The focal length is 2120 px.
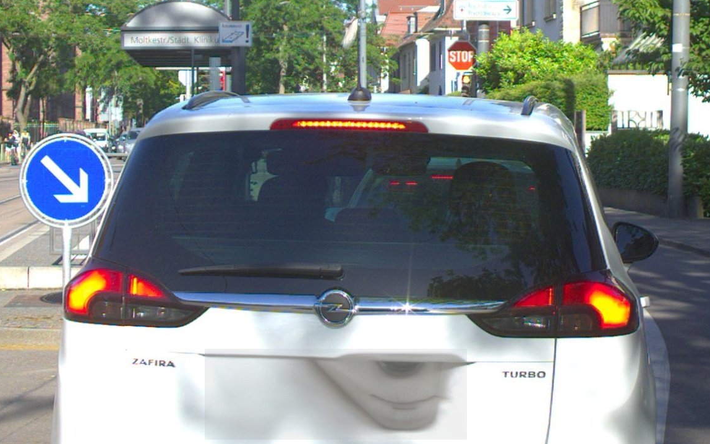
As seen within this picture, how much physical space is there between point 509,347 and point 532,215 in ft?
1.22

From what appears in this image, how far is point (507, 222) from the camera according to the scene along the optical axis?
580 cm

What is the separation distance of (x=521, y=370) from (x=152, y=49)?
89.4 ft

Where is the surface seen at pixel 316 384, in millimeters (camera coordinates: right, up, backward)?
(-105, -445, -5872)

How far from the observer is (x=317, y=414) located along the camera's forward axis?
5.89 metres

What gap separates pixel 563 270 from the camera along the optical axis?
19.4 ft

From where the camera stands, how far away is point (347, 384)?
5876 millimetres

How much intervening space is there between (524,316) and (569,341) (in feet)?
0.46

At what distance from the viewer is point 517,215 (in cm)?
588

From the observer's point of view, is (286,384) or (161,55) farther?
(161,55)

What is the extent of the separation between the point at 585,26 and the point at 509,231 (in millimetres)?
61649

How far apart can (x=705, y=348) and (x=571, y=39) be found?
177 feet

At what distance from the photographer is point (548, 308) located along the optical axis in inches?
230

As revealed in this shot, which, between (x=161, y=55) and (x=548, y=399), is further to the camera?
(x=161, y=55)

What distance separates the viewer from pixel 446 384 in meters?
5.84

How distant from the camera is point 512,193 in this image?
19.7 feet

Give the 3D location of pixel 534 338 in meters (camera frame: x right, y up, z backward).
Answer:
(0.49, -0.31, -5.80)

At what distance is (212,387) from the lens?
5886 mm

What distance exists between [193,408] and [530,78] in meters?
52.8

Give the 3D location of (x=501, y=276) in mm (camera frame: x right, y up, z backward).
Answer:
(405, -150, -5866)
